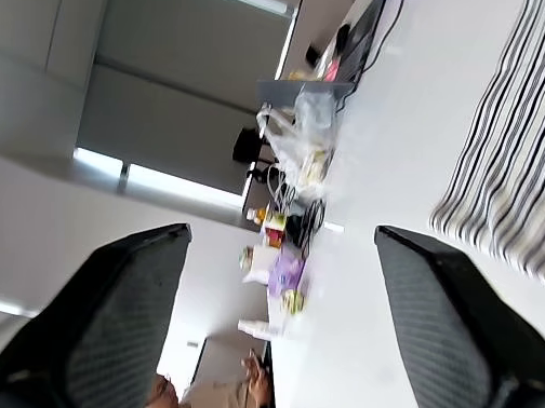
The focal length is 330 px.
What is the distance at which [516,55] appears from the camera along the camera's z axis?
256 mm

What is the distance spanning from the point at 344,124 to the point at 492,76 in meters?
0.556

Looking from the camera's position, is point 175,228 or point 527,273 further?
point 527,273

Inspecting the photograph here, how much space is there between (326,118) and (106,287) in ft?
2.904

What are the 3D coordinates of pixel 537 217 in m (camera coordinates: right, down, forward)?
(0.163, 0.008, 0.192)

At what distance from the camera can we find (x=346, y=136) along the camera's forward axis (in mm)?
770

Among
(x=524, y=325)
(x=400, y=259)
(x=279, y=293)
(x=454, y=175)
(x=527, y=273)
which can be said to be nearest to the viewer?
(x=524, y=325)

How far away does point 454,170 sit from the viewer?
0.969 ft

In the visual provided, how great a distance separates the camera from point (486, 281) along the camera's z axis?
63mm

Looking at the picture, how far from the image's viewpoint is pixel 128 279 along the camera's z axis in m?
0.068

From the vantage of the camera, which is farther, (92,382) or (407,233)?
(407,233)

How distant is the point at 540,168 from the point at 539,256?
0.191 feet

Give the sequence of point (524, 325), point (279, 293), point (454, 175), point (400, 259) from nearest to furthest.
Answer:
point (524, 325), point (400, 259), point (454, 175), point (279, 293)

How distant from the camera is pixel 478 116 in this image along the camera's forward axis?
28.4cm

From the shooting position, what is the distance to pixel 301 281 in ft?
2.745

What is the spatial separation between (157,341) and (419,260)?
6.6 centimetres

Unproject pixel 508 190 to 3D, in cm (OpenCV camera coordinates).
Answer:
(16.6, -1.0, 22.2)

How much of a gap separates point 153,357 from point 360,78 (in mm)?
825

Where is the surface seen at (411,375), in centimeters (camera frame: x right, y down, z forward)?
(3.5, 4.3, 7.9)

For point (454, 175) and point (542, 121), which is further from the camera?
point (454, 175)

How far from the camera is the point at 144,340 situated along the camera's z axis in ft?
0.245

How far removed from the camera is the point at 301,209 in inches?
40.34
